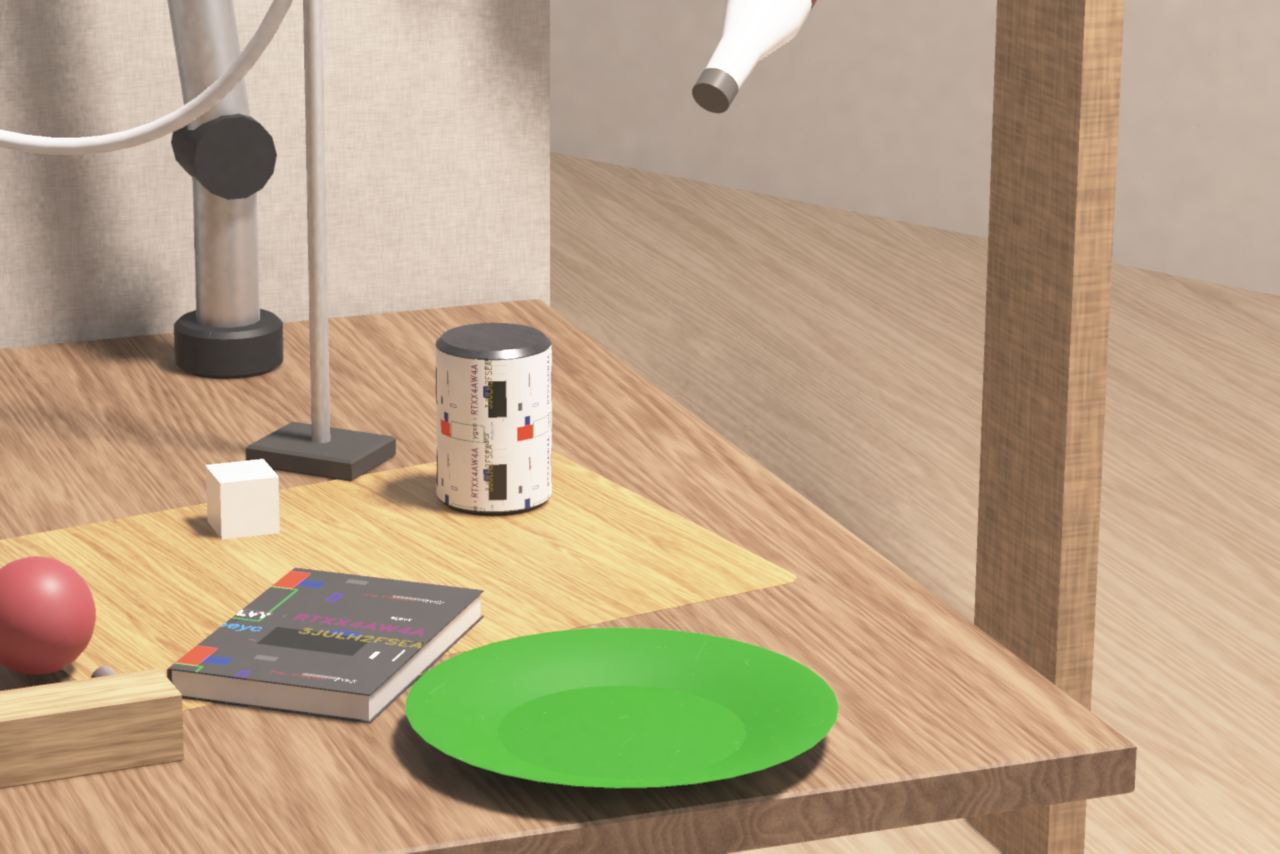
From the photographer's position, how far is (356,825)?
1881 mm

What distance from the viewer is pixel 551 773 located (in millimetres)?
1927

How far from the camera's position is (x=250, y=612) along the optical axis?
2129 mm

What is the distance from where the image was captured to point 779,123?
21.390ft

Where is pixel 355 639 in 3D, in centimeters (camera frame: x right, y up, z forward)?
(-16.1, -12.1, 208.8)

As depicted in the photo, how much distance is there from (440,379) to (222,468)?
0.149 meters

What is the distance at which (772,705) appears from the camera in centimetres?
201.6

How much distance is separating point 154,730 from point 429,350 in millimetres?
804

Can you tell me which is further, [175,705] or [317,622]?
[317,622]

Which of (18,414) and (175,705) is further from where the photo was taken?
(18,414)

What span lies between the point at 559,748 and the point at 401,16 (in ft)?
3.062

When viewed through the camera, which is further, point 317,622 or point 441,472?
point 441,472

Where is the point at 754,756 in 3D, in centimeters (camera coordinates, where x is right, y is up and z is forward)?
(6.0, -17.4, 194.4)

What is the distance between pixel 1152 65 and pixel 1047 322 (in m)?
2.483

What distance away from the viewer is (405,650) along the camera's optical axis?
207.2 centimetres

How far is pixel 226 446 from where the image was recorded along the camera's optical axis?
2.489 meters

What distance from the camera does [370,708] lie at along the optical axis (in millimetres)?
2014
